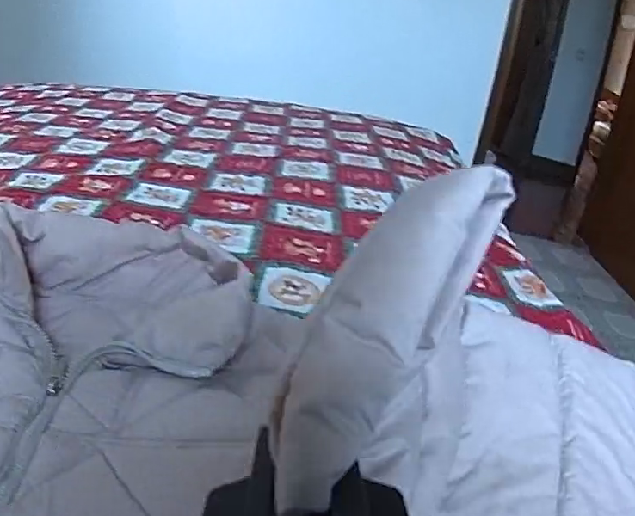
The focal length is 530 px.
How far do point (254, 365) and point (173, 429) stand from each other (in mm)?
87

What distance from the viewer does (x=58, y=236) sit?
1.397 feet

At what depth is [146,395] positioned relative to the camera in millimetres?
319

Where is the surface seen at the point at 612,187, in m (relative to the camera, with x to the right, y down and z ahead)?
(1.565, -0.408, 2.487)

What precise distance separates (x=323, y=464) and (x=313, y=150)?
0.92m

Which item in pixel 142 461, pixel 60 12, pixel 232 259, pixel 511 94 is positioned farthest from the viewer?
pixel 511 94

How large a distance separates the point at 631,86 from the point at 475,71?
94.0 cm

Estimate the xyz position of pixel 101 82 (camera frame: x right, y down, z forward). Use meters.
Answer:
(-0.964, -0.815, 2.158)

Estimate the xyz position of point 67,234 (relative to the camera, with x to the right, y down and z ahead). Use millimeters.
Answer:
(-220, -24, 429)

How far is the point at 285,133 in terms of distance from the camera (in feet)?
3.62

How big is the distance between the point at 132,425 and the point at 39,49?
7.816ft

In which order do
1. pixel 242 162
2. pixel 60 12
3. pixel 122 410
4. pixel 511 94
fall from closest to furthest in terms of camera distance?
pixel 122 410
pixel 242 162
pixel 60 12
pixel 511 94

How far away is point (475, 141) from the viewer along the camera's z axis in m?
2.36

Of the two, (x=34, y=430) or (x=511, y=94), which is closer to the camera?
(x=34, y=430)

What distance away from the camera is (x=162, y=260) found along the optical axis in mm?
464

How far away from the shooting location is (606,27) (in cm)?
354.1

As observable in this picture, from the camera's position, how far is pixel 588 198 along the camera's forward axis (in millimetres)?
2717

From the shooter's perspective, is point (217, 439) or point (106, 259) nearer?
point (217, 439)

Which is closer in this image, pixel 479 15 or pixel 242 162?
pixel 242 162

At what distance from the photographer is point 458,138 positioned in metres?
2.35

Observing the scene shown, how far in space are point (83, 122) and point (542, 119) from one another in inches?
150.22

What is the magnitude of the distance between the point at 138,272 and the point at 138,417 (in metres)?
0.18

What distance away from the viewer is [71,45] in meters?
2.08
